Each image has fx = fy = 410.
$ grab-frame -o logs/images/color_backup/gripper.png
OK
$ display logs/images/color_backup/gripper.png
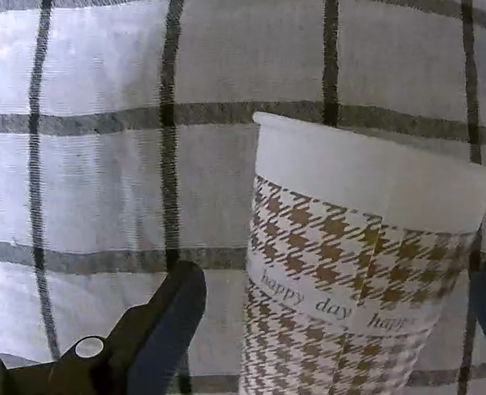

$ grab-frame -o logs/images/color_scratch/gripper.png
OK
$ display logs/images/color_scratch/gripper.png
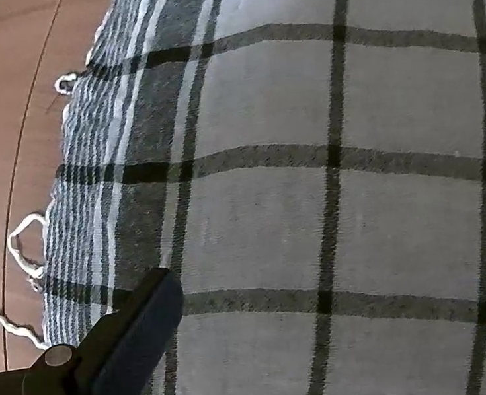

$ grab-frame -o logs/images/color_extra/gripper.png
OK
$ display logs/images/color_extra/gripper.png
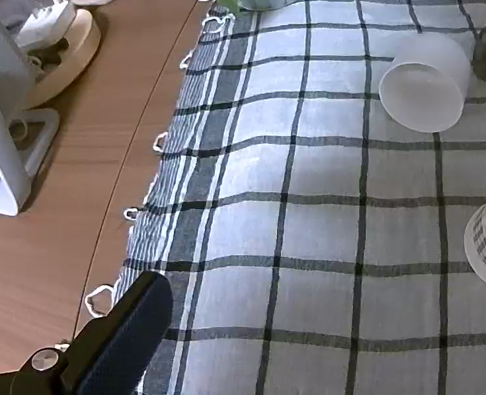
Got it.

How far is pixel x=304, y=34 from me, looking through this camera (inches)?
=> 16.4 inches
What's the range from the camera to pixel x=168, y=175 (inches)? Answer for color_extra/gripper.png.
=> 14.5 inches
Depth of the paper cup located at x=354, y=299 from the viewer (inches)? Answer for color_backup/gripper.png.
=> 3.5 inches
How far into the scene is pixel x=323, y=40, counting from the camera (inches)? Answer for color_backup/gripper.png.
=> 5.7 inches
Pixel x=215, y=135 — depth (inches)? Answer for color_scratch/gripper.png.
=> 6.5 inches
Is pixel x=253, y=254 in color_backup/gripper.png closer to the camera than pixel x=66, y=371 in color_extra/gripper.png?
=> No
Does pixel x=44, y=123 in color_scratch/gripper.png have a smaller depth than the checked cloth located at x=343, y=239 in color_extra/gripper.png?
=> Yes
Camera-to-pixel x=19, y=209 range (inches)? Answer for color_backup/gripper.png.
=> 6.2 inches
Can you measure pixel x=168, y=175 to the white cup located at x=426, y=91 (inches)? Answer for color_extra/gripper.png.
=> 9.2 inches
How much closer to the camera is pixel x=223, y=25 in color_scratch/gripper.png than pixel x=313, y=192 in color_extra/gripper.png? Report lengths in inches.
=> 5.8 inches
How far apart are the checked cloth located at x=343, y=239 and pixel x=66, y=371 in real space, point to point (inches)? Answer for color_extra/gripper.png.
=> 9.6 inches
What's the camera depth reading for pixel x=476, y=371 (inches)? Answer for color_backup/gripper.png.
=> 5.9 inches
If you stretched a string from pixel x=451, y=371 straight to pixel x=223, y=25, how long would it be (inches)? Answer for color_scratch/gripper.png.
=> 6.8 inches
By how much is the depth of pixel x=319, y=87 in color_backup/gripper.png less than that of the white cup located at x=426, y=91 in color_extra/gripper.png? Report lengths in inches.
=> 5.3 inches
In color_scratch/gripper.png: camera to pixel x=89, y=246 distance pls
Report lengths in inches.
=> 7.0 inches
